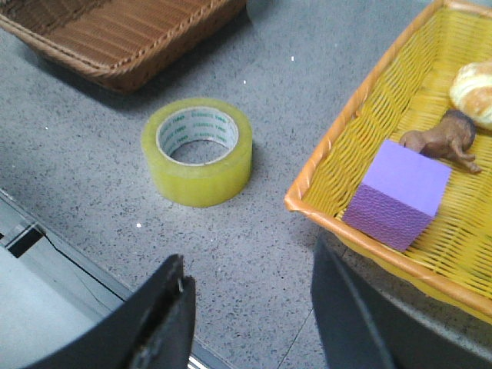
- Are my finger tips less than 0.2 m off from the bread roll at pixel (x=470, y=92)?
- No
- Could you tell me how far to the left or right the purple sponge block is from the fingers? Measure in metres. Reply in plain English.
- Maybe 0.115 m right.
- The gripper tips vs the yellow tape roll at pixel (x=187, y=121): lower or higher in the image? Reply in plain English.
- In the image, the gripper tips appear lower than the yellow tape roll at pixel (x=187, y=121).
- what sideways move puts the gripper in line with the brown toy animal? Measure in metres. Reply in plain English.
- Something like 0.205 m right.
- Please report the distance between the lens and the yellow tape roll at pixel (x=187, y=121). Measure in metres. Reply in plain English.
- Roughly 0.408 m from the viewpoint.
